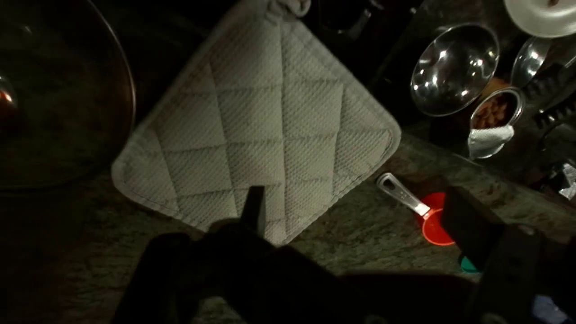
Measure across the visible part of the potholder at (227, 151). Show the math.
Actual span ≈ 20.9 cm
Endpoints: (156, 210), (338, 61)
Span in pixels = sqrt((338 - 156)^2 + (210 - 61)^2) = 235 px
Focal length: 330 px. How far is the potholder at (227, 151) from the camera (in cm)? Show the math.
Depth = focal length * actual span / span in pixels = 330 * 20.9 / 235 = 29.3 cm
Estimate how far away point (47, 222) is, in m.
0.299
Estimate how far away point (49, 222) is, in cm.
29.9
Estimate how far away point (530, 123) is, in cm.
55.3
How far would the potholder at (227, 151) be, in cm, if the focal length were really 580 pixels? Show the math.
Depth = focal length * actual span / span in pixels = 580 * 20.9 / 235 = 51.6 cm
